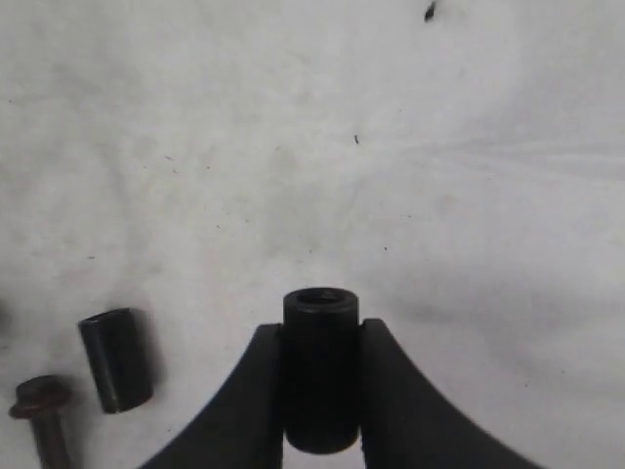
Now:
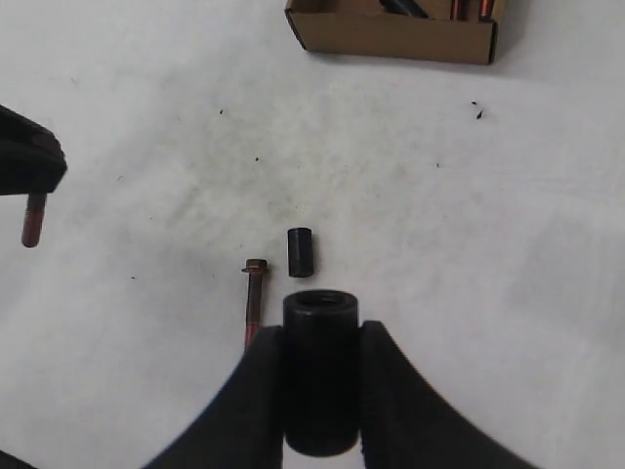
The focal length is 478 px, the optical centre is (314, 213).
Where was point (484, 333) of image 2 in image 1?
hidden
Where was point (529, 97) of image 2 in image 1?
out of view
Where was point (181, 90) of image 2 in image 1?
out of view
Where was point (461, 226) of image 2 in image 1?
[428, 261]
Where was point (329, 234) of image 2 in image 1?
[166, 308]
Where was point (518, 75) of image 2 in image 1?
out of view
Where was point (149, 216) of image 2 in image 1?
out of view
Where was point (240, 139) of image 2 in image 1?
out of view
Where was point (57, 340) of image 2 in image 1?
out of view
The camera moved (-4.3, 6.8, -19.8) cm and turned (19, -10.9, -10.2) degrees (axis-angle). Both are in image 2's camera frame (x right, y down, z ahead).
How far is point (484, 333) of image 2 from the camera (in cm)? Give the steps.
Same point in image 1: hidden, so can't triangulate
Depth ≈ 31.5 cm
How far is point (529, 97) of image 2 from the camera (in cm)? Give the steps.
Same point in image 1: out of view, so can't triangulate
Depth ≈ 34.7 cm
